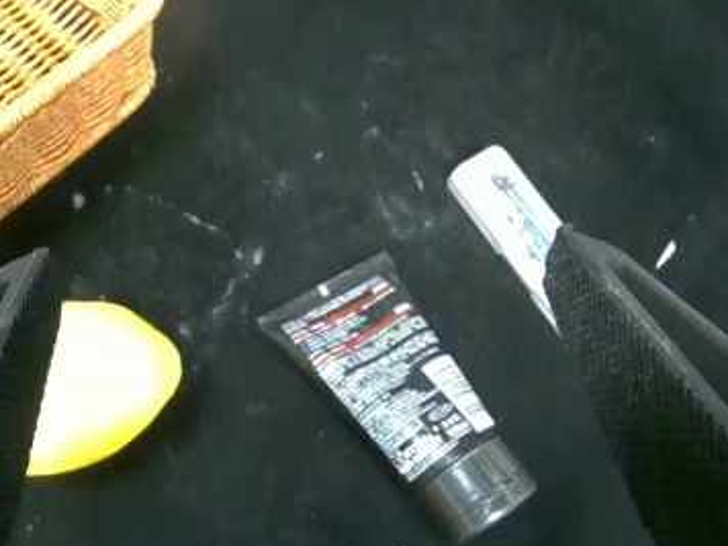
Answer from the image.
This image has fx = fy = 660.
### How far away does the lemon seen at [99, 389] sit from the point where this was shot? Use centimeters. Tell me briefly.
Looks like 22.9 centimetres.

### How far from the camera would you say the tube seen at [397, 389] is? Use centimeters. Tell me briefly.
Roughly 29.1 centimetres.

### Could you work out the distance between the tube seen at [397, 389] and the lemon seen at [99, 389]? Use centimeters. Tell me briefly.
~12.7 centimetres

